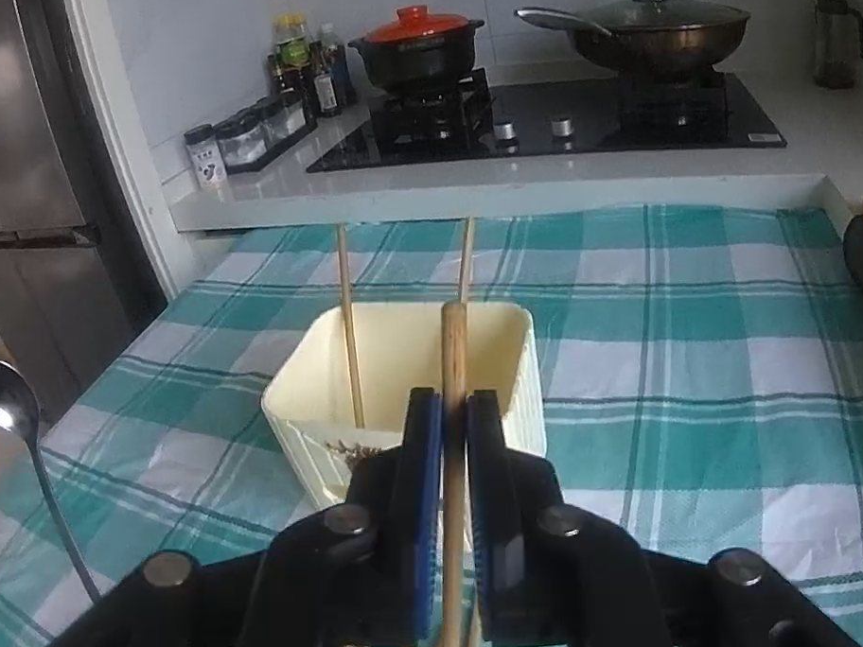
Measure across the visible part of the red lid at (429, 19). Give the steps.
Actual size: about 15.9 cm
Opposite edges: (375, 27), (461, 15)
Size in pixels = sqrt((461 - 375)^2 + (27 - 15)^2) = 87 px
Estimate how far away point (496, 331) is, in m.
0.402
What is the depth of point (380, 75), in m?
1.009
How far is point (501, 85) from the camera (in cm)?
127.2
